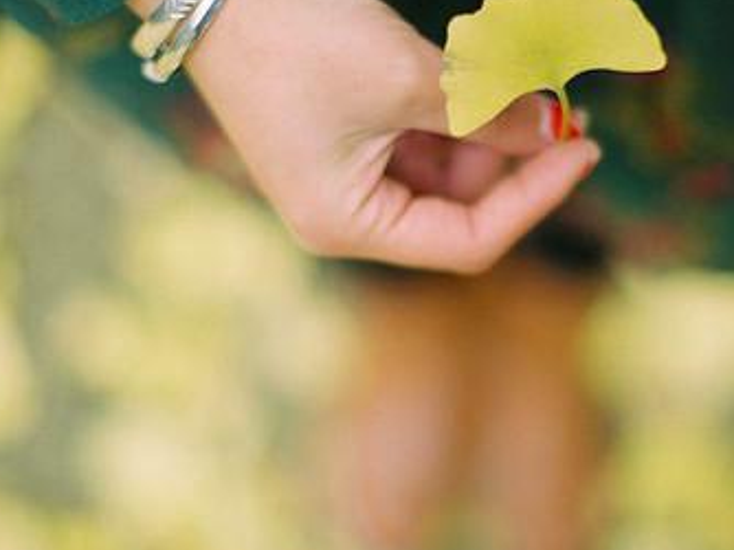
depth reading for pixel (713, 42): 66.0 cm.
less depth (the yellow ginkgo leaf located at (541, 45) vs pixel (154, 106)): The yellow ginkgo leaf located at (541, 45).
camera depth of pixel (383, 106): 56.0 cm.
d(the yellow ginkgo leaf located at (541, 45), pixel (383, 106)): 5.4 cm.
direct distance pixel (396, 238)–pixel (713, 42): 13.3 cm.
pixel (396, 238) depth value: 59.3 cm.
